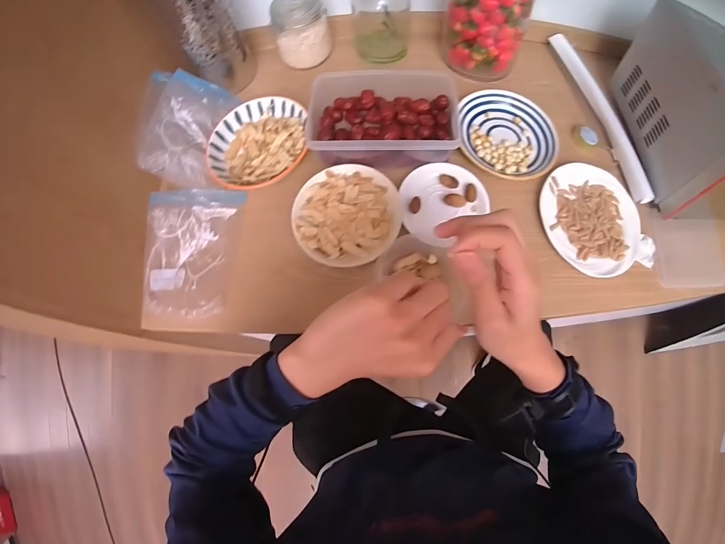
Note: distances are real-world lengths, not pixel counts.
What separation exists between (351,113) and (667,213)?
1.870ft

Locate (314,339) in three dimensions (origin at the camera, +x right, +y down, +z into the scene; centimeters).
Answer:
(-3.8, 5.3, 28.0)

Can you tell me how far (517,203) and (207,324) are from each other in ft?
1.607

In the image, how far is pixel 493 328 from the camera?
10.12 inches

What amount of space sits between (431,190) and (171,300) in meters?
0.423

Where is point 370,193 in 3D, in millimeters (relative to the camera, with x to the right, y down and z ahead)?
(11, -110, 492)

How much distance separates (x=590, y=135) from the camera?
1.641 ft

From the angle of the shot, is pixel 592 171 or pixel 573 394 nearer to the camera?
pixel 573 394

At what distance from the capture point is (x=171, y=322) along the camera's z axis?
48.5 centimetres

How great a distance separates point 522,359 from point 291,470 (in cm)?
52.8

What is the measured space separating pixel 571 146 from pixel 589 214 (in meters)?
0.134

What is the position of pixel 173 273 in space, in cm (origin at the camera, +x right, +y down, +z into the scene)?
(-29.7, 0.5, 50.7)

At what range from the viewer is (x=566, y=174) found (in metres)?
0.486

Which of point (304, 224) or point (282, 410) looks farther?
point (304, 224)

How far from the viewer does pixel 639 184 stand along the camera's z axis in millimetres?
457

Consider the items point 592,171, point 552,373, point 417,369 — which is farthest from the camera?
point 592,171

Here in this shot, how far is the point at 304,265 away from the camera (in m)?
0.511

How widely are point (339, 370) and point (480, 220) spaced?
159 millimetres

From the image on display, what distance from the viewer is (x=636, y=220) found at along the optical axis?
453 mm

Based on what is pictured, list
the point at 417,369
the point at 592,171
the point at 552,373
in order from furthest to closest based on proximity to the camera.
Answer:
the point at 592,171 → the point at 552,373 → the point at 417,369

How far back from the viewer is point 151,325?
0.492 meters

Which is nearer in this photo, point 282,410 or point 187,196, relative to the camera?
point 282,410

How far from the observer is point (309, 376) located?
0.936 feet
